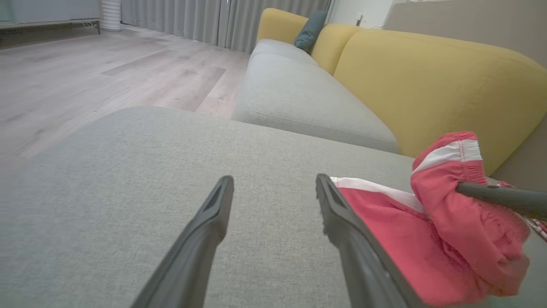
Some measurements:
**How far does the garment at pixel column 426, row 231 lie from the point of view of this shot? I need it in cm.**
roughly 21.7cm

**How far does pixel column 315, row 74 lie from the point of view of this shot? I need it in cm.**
roughly 117.3cm

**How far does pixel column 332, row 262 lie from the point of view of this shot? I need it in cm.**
roughly 20.8cm

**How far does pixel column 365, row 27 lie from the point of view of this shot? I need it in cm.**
roughly 183.9cm

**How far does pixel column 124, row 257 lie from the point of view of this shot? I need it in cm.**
roughly 17.2cm

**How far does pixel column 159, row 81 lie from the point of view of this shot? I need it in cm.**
roughly 149.1cm

